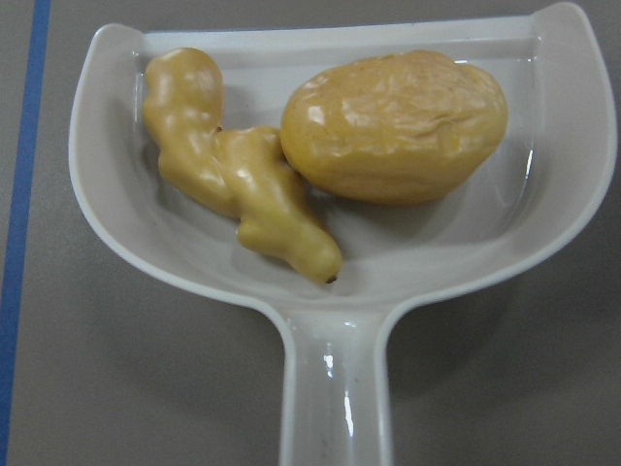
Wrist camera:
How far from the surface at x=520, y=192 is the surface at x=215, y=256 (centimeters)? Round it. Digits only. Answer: 15
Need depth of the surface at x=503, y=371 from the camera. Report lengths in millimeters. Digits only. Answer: 193
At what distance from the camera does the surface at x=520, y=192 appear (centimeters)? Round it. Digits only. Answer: 21
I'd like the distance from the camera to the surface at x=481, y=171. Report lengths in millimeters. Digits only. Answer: 219
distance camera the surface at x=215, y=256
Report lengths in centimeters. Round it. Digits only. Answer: 22
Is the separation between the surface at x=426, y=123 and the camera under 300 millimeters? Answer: Yes.
